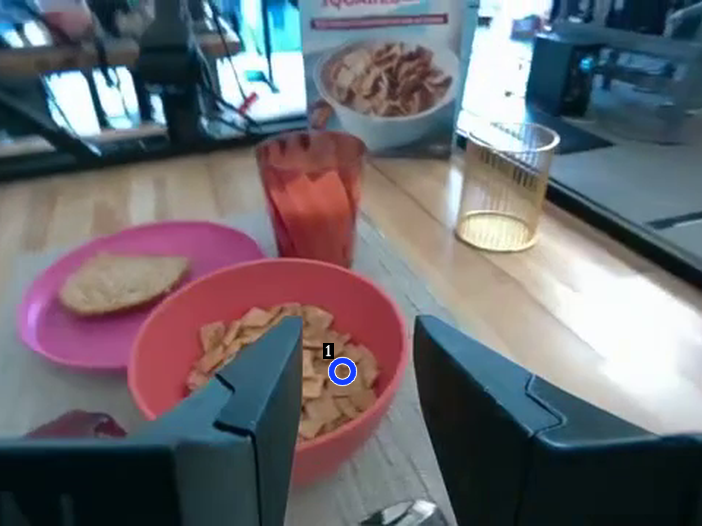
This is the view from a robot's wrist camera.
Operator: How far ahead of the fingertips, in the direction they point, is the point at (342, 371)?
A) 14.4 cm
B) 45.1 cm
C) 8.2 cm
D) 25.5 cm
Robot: A)
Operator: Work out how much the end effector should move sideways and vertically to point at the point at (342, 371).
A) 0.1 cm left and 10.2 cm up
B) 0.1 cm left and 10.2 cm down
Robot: B)
